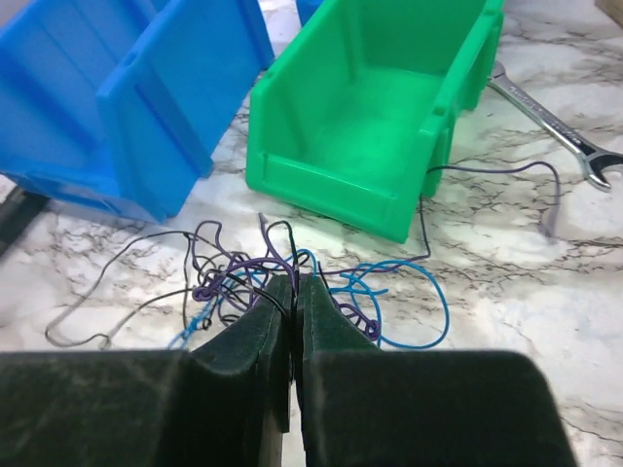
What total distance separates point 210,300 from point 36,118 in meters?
0.217

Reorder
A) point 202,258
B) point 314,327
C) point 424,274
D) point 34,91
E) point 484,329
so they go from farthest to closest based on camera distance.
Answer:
1. point 34,91
2. point 202,258
3. point 424,274
4. point 484,329
5. point 314,327

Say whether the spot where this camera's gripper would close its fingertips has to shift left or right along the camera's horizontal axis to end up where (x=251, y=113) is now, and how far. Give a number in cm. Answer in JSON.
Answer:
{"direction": "left", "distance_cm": 3.5}

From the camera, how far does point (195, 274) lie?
0.280 m

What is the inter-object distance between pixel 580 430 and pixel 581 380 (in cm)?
2.5

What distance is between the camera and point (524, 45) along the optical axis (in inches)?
12.78

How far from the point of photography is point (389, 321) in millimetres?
236

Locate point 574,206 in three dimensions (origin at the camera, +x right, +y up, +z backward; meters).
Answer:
(0.170, 0.019, -0.247)

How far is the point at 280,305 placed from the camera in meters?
0.108

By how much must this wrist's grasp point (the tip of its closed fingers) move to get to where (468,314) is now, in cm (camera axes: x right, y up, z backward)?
(9.9, -2.8, -7.9)

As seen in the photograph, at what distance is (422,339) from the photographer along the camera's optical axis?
22.7cm

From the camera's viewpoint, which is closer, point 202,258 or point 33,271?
point 202,258

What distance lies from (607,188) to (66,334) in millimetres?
389

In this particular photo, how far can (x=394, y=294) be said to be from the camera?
0.798 feet

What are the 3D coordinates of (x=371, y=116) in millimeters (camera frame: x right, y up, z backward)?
(47, 99, -317)

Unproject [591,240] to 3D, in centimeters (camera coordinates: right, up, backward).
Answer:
(17.2, -0.3, -23.4)

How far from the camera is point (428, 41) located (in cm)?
30.1

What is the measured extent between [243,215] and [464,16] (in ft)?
0.710

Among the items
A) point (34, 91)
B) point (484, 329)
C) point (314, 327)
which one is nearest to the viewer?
point (314, 327)

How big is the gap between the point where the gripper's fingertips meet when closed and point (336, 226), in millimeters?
132

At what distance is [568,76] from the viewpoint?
0.299 meters

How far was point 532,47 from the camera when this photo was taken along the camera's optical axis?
0.322 m

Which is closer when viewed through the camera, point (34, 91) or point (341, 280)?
point (341, 280)

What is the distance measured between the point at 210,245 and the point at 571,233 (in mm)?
247

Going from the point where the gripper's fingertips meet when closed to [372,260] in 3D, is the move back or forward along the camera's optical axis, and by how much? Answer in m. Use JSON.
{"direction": "forward", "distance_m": 0.109}

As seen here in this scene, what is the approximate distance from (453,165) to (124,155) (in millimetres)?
225

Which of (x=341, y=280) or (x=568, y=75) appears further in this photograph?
(x=568, y=75)
